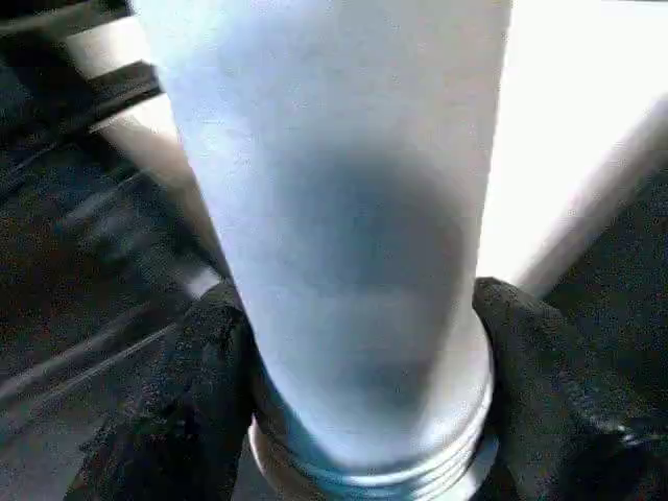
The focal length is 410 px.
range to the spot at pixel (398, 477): 7.7 cm.
